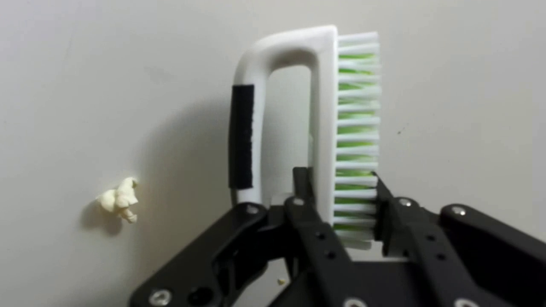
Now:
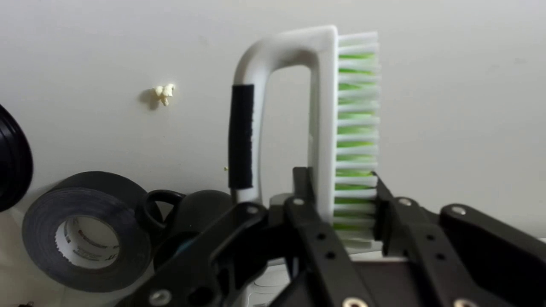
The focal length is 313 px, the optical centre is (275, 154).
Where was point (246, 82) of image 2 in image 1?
moved
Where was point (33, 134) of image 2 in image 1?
out of view
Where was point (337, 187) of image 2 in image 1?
moved
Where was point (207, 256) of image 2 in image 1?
on the gripper
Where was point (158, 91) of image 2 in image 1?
[108, 202]
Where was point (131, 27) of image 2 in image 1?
[7, 102]
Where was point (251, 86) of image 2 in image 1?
moved
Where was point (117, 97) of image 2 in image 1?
[38, 240]
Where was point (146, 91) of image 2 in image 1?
[90, 207]
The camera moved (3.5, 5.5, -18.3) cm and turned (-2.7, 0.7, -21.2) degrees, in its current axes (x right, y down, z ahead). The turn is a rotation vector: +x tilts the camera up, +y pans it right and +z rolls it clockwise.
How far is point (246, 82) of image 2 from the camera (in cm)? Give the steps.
In image 1: it moved, so can't triangulate
Depth ≈ 13.5 cm
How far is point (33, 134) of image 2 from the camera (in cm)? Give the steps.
In image 1: out of view, so can't triangulate
Depth ≈ 38.4 cm
